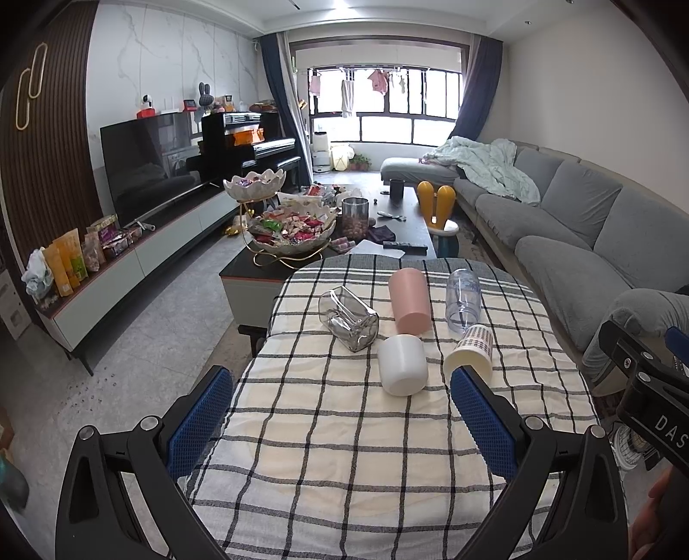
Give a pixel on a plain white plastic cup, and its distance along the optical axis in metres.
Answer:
(402, 364), 0.326 metres

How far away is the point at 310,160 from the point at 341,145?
144.4cm

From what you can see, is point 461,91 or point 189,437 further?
point 461,91

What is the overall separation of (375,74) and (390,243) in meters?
3.692

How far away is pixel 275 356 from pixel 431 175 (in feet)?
8.012

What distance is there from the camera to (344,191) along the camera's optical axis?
1.214 m

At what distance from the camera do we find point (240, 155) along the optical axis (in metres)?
2.085

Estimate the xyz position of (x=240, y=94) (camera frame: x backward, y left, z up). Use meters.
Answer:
(-2.398, 1.238, 2.433)

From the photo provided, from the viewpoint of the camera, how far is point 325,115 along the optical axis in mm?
3921

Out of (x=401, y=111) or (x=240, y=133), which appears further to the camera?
(x=401, y=111)

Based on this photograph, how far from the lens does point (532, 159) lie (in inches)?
68.57

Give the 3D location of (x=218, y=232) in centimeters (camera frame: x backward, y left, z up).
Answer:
(-218.6, 112.3, 54.6)

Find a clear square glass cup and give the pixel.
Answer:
[349, 317]

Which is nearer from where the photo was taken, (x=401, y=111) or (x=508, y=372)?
(x=508, y=372)

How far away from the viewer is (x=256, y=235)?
0.791 m

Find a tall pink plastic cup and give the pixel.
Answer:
(410,300)

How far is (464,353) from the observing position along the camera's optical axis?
0.325 m

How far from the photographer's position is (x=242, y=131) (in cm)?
205.6

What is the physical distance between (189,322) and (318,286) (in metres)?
1.009

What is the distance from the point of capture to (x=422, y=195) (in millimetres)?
1389
